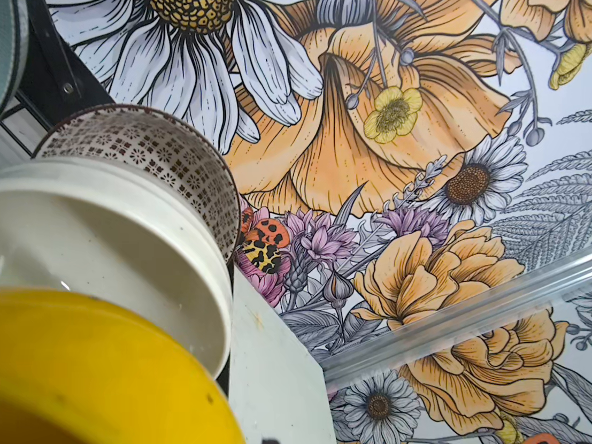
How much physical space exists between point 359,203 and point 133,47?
1.024 ft

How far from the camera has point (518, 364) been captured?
0.54m

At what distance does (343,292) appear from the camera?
570 millimetres

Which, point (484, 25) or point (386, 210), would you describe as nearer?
point (484, 25)

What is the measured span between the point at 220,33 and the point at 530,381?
0.57 metres

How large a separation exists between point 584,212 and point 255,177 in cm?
45.2

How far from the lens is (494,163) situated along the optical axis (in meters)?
0.49

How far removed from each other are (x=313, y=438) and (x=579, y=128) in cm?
46.8

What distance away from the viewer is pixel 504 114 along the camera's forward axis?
1.503ft

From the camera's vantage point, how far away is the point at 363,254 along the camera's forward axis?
0.54 meters

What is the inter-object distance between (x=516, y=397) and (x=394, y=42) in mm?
453

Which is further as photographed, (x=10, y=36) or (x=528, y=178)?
(x=528, y=178)

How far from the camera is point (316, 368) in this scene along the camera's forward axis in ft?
1.85

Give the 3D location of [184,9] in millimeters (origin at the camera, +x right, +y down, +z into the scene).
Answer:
(-110, -189, 350)

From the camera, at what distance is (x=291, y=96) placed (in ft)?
1.34

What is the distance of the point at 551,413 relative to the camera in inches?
19.01

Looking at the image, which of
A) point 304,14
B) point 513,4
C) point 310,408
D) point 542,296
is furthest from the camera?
point 542,296

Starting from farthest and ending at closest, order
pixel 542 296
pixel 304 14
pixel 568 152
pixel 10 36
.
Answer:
pixel 542 296, pixel 568 152, pixel 304 14, pixel 10 36

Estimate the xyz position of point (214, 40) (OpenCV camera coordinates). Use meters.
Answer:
(-0.085, -0.168, 0.367)

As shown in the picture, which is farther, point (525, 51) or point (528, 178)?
point (528, 178)

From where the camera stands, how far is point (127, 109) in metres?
0.17

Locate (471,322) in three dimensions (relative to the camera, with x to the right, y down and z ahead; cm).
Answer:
(27.1, 15.2, 59.5)

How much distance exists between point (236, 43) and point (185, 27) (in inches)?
2.00
